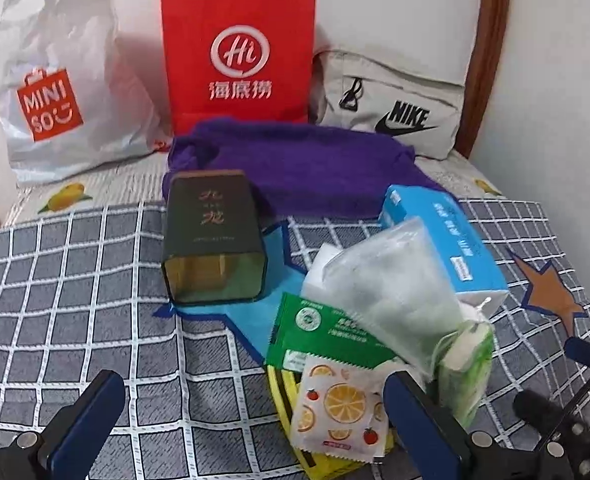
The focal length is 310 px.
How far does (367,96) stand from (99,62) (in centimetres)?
42.1

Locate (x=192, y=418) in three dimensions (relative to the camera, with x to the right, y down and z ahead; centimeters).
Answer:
(-6.6, 11.7, 17.1)

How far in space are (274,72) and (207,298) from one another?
0.37m

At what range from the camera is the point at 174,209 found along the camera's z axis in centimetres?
24.8

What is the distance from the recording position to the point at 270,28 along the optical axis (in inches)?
15.23

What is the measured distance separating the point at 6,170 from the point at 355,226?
2.493 ft

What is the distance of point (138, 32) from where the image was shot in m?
0.43

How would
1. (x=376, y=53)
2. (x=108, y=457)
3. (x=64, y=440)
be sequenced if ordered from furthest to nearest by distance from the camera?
(x=376, y=53) → (x=108, y=457) → (x=64, y=440)

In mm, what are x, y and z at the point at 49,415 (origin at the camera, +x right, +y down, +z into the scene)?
(-181, 126, 146)

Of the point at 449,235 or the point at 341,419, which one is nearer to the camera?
the point at 341,419

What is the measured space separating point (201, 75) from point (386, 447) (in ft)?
1.67

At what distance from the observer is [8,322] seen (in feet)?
0.64

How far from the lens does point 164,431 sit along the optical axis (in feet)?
0.53

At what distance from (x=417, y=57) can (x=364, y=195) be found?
524 millimetres

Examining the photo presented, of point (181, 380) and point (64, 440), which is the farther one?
point (181, 380)

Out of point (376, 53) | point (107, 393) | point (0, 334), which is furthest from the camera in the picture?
point (376, 53)

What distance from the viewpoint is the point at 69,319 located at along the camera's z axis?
215 millimetres

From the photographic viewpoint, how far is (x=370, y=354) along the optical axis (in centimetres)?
19.5

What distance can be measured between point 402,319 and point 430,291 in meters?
0.03

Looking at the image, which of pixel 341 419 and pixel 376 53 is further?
pixel 376 53

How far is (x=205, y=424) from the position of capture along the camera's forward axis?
0.567ft

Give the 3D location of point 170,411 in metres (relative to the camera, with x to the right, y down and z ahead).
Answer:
(-0.082, 0.115, 0.172)

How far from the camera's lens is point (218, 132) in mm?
466
